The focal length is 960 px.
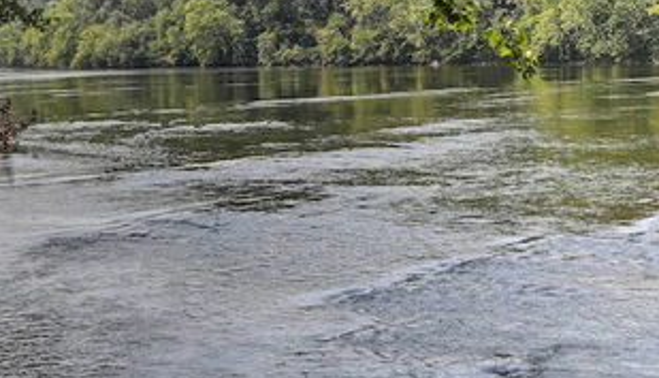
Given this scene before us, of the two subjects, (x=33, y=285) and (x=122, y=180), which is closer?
(x=33, y=285)

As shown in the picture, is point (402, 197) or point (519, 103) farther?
point (519, 103)

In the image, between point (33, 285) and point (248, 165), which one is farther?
point (248, 165)

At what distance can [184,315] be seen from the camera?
12.2 meters

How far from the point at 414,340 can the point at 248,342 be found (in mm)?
1845

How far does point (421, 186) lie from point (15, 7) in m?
9.30

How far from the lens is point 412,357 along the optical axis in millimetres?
10259

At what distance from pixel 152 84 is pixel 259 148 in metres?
48.1

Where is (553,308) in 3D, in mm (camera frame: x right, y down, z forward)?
(2747, 1451, 11761)

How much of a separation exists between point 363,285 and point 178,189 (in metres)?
9.88

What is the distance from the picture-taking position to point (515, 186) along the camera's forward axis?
21165 millimetres

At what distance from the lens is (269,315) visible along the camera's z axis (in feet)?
39.7

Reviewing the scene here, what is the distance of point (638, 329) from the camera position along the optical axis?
10743 millimetres

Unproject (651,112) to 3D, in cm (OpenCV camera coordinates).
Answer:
(1280, -303, 3723)

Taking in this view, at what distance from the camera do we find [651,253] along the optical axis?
14341 millimetres

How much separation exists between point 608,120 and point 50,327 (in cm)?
2670

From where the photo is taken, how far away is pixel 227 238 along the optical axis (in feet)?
55.0

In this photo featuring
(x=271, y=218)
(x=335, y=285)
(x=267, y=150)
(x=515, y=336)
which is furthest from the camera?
(x=267, y=150)

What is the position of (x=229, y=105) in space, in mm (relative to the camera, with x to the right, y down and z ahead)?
(-5033, -4281, 49339)

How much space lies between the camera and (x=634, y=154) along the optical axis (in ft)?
82.8

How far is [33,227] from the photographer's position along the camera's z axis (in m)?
18.3

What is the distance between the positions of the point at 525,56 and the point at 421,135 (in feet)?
85.8

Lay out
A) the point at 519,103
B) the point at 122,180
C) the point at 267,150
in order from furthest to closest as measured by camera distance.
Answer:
the point at 519,103
the point at 267,150
the point at 122,180
